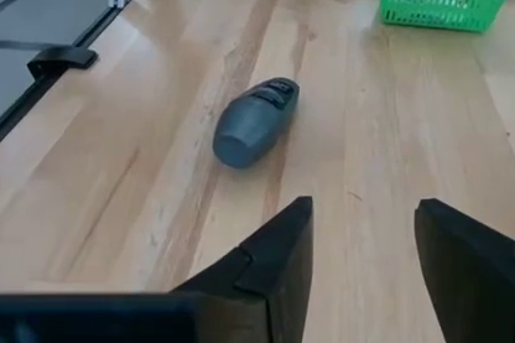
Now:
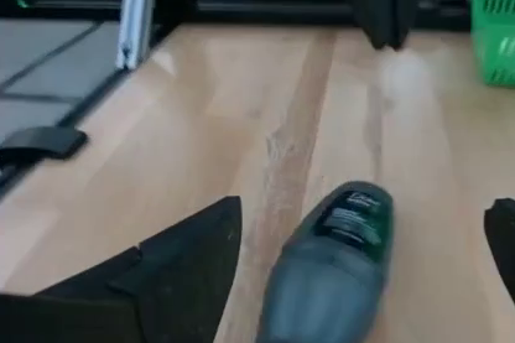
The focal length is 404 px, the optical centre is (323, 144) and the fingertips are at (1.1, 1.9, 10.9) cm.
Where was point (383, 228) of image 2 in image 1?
[287, 97]
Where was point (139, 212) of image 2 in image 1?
[136, 105]
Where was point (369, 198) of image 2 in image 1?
[283, 84]
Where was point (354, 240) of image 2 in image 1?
[270, 100]
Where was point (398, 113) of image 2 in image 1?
[317, 42]
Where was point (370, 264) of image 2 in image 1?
[277, 110]
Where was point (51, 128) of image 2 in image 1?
[71, 47]
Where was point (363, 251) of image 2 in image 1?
[273, 105]
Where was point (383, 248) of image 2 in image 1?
[285, 104]
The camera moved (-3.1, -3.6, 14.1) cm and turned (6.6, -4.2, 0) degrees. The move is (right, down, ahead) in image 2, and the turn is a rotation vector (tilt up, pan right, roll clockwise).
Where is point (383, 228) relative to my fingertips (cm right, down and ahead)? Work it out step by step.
Same point in image 1: (287, 97)
Lens distortion: small
Corrected for the turn = (287, 97) rotated by (-6.6, 4.2, 0) degrees = (317, 144)
Shift in y = 144 - 228 = -84 px
Pixels from centre = 144 - 144 = 0 px
Depth = (focal length * move down - pixels from centre * move ahead) / shift = (404 * (-3.6) - 0 * 14.1) / (-84) = (-1454.4 - 0) / (-84) = -1454.4 / (-84) = 17.3 cm
Right of the camera = (x - centre x) * depth / focal length = (383 - 323) * 17.3 / 404 = 2.6 cm
Down from the camera = (y - centre y) * depth / focal length = (228 - 144) * 17.3 / 404 = 3.6 cm
Offset = (right, down, depth) - fingertips = (2.6, 3.6, 17.3) - (1.1, 1.9, 10.9) = (1.5, 1.7, 6.4) cm
Between the fingers? no
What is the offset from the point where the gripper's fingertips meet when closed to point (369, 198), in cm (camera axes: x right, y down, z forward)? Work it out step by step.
Same point in image 1: (283, 84)
Lens distortion: small
Corrected for the turn = (283, 84) rotated by (-6.6, 4.2, 0) degrees = (313, 131)
Shift in y = 131 - 198 = -67 px
Pixels from centre = 131 - 144 = -13 px
Depth = (focal length * move down - pixels from centre * move ahead) / shift = (404 * (-3.6) - (-13) * 14.1) / (-67) = (-1454.4 - (-183.3)) / (-67) = -1271.1 / (-67) = 19.0 cm
Right of the camera = (x - centre x) * depth / focal length = (369 - 323) * 19.0 / 404 = 2.2 cm
Down from the camera = (y - centre y) * depth / focal length = (198 - 144) * 19.0 / 404 = 2.5 cm
Offset = (right, down, depth) - fingertips = (2.2, 2.5, 19.0) - (1.1, 1.9, 10.9) = (1.1, 0.6, 8.1) cm
Between the fingers? no
